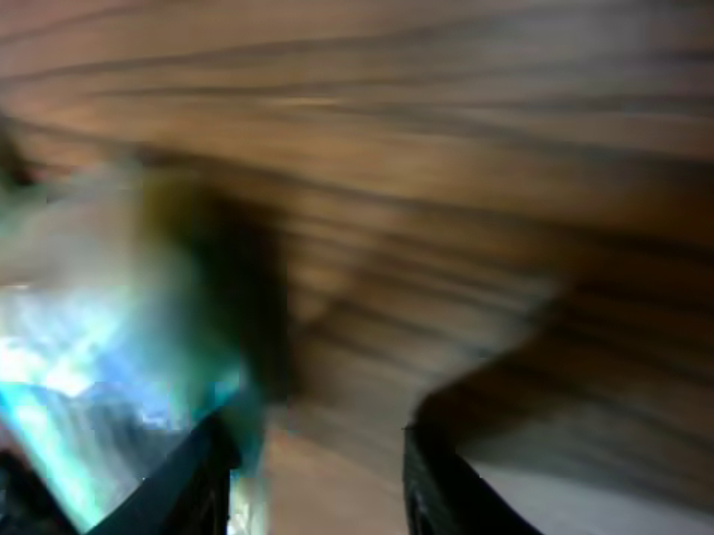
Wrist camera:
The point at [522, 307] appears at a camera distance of 0.07 m.
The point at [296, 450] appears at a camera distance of 0.13 m.
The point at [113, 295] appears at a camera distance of 0.07 m.
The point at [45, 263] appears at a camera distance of 0.08 m.
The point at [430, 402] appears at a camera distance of 0.09 m.
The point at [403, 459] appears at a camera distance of 0.10 m.
